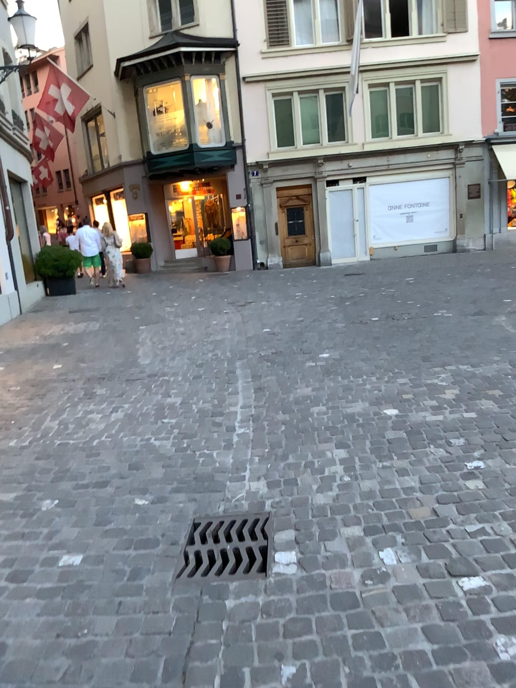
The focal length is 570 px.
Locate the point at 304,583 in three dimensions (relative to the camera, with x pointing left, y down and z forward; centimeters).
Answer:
(-17, 91, 213)

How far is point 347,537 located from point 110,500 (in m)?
1.24

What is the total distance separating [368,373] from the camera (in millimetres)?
4703

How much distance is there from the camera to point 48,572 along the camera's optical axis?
7.59 feet

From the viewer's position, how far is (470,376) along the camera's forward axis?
168 inches

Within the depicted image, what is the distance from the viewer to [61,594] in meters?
2.17

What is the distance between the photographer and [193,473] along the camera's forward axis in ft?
10.5

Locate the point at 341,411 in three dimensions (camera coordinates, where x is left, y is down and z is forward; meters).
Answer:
(-0.58, 0.51, 3.94)

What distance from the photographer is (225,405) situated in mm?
4309

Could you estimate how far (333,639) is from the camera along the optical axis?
1816 millimetres

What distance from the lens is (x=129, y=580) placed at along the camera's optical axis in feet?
7.35

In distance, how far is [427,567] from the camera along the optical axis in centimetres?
212

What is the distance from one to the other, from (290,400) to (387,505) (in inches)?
68.0

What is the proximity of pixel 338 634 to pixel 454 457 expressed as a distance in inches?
57.0

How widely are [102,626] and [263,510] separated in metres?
0.97

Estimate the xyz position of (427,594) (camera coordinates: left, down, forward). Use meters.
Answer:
(-0.59, 0.89, 1.98)

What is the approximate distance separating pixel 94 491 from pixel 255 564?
3.65ft
